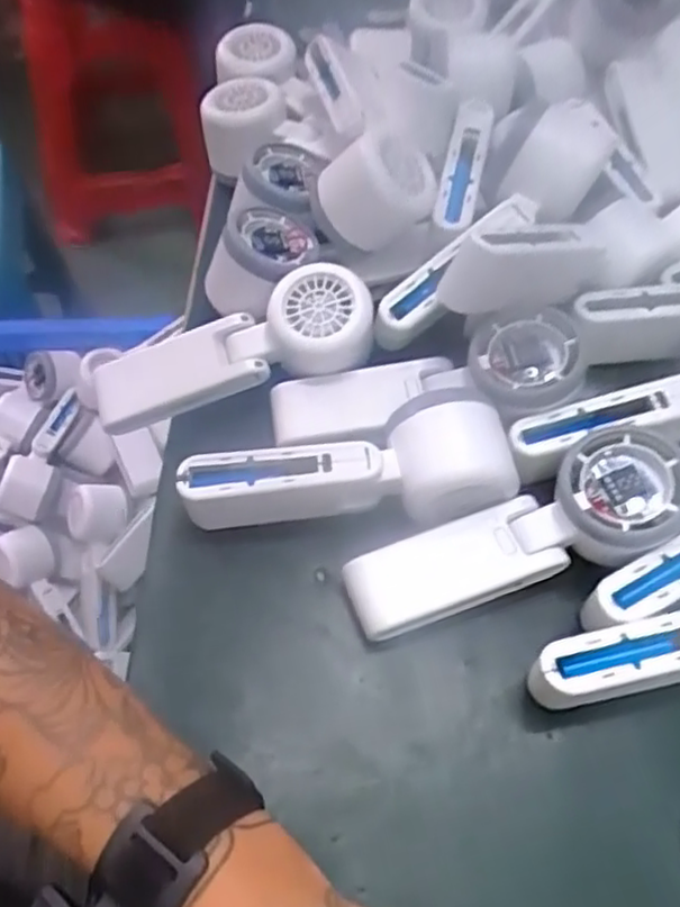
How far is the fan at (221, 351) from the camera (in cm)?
44.7
